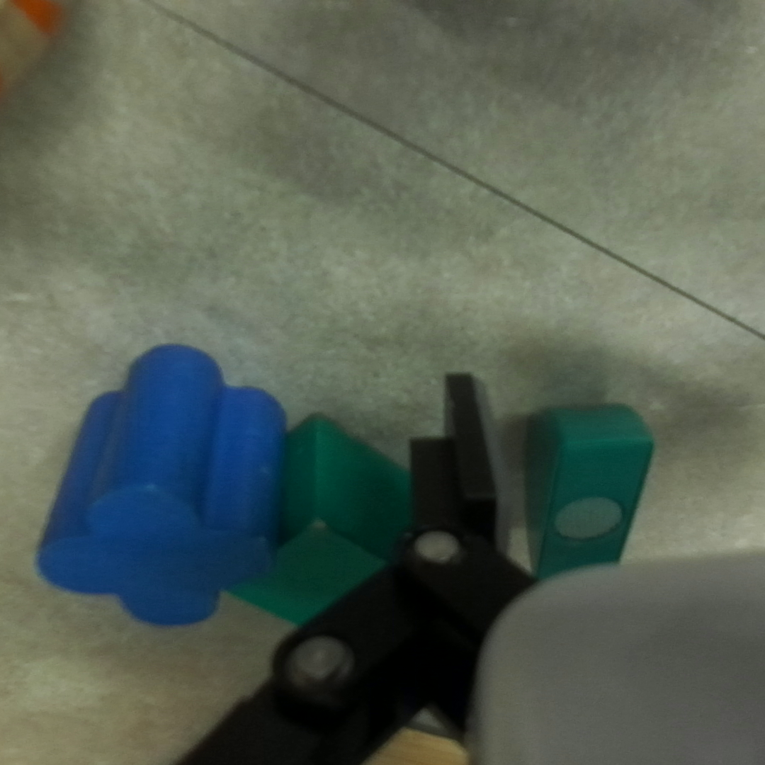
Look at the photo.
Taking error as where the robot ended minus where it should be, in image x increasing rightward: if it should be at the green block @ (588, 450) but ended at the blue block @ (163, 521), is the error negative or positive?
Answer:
negative
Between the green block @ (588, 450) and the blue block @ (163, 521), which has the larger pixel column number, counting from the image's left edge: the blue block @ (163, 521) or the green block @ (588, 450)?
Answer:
the green block
